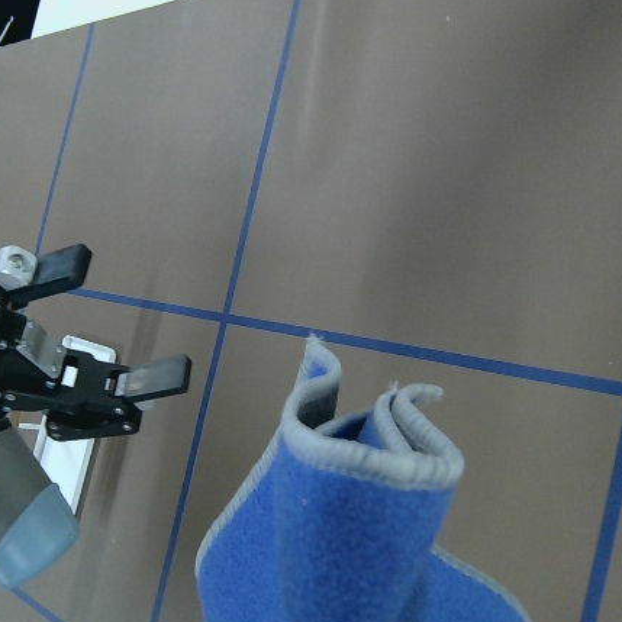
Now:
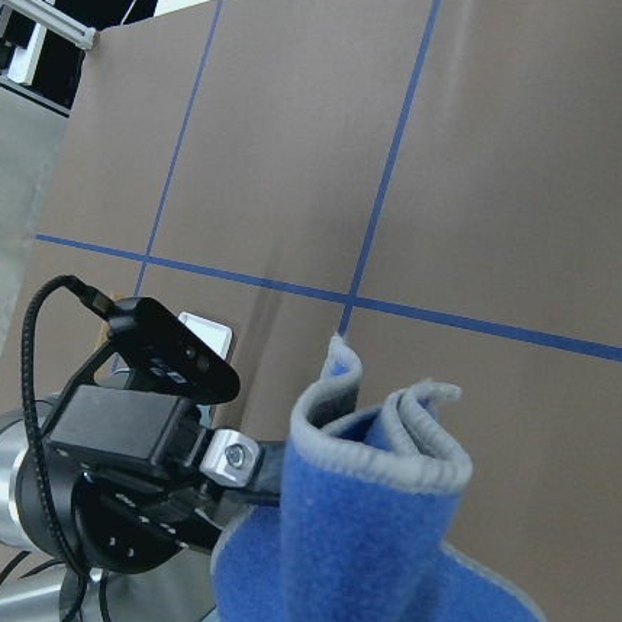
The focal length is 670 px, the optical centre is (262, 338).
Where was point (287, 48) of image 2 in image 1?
[158, 74]
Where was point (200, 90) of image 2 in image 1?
[76, 114]
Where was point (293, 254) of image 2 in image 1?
[171, 275]
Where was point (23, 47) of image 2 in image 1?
out of view
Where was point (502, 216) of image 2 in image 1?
[355, 235]
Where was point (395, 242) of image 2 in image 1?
[262, 262]
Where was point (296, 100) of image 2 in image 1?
[168, 125]
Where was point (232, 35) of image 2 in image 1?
[105, 60]
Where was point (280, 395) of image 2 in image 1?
[164, 413]
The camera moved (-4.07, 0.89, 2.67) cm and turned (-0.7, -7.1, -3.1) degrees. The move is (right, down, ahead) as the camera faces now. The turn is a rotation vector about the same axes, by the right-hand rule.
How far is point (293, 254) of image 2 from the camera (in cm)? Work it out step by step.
Match in image 1: (171, 275)
Lens distortion: small
Corrected for the turn = (171, 275) rotated by (0.7, 7.1, 3.1) degrees = (258, 265)
Shift in x = 258 - 293 = -35 px
Pixels from centre = 258 - 262 = -4 px
Depth = (focal length * move right - pixels from centre * move ahead) / shift = (670 * (-4.07) - (-4) * 2.67) / (-35) = (-2726.9 - (-10.68)) / (-35) = -2716.22 / (-35) = 77.6 cm
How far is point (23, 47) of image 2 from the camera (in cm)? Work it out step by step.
Match in image 1: out of view, so can't triangulate
Estimated depth ≈ 185.8 cm
